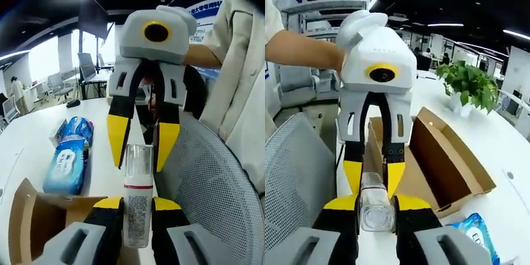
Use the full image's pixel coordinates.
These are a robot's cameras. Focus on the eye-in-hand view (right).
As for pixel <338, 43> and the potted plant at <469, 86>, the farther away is the potted plant at <469, 86>.
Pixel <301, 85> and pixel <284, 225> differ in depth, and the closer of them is pixel <284, 225>.
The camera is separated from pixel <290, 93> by 1.41 m.
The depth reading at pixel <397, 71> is 0.11 m.
